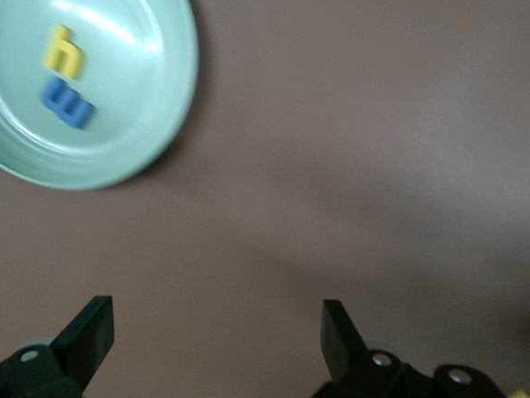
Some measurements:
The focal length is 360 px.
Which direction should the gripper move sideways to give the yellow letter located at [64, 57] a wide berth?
Right
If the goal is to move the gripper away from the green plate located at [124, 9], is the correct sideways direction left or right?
Right
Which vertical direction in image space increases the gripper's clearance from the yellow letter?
Down
